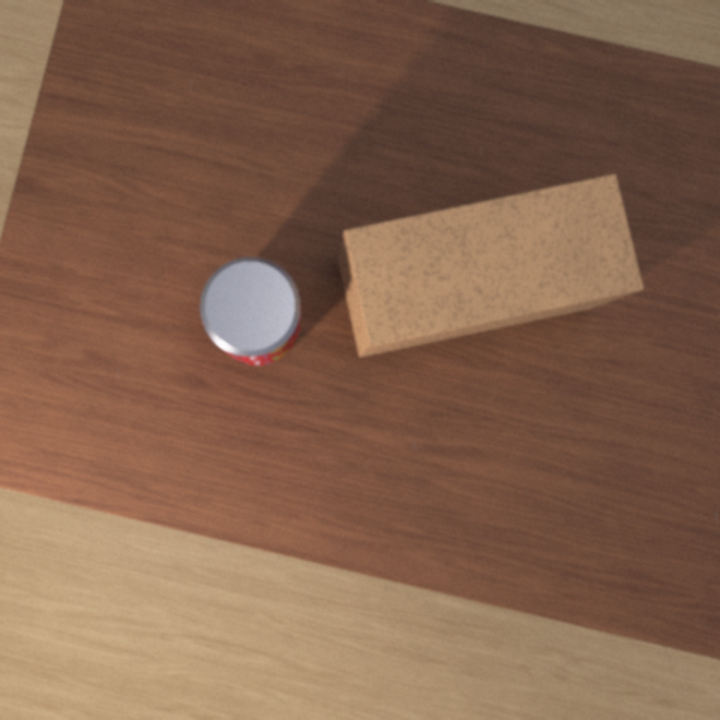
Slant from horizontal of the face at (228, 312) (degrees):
0
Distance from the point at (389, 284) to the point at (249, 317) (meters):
0.106
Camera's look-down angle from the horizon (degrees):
84
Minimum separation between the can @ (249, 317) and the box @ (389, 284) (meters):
0.043
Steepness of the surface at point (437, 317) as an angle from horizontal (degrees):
0
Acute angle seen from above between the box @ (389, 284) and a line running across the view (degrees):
12
